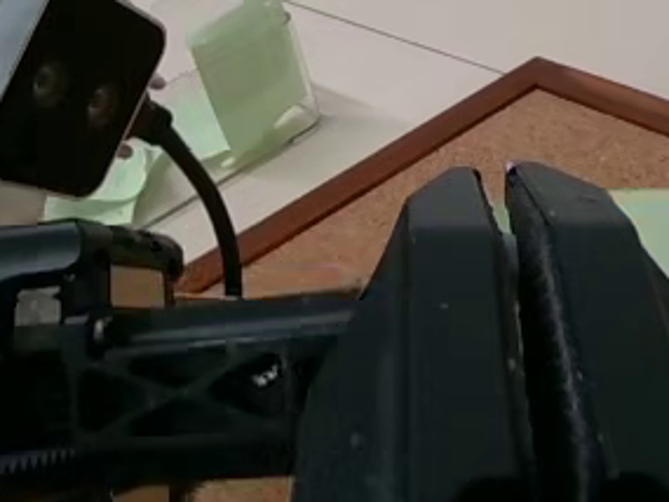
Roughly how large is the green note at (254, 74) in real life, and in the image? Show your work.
Actual span ≈ 5.9 cm
Opposite edges: (230, 11), (276, 132)
Span in pixels = √((276 − 230)² + (132 − 11)²) = 129 px
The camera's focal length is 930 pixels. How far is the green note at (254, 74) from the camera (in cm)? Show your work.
Distance = focal length × actual span ÷ span in pixels = 930 × 5.9 ÷ 129 = 42.5 cm
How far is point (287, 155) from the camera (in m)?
0.42
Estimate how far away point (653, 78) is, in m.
0.39
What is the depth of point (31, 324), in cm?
14.7
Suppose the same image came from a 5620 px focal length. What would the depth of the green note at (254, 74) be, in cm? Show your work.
Distance = focal length × actual span ÷ span in pixels = 5620 × 5.9 ÷ 129 = 257.0 cm
